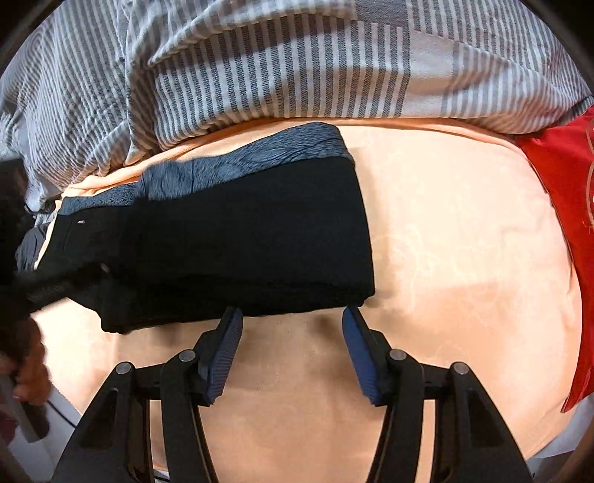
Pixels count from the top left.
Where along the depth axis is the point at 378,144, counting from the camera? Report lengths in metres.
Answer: 0.23 m
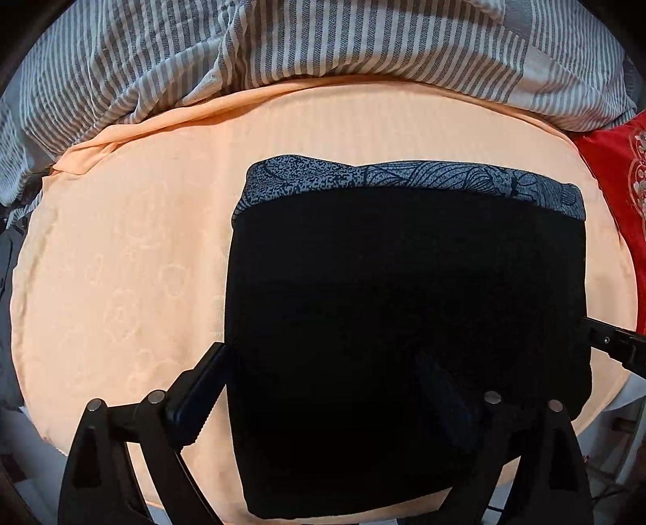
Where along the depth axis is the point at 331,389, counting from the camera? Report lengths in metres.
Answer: 0.10 m
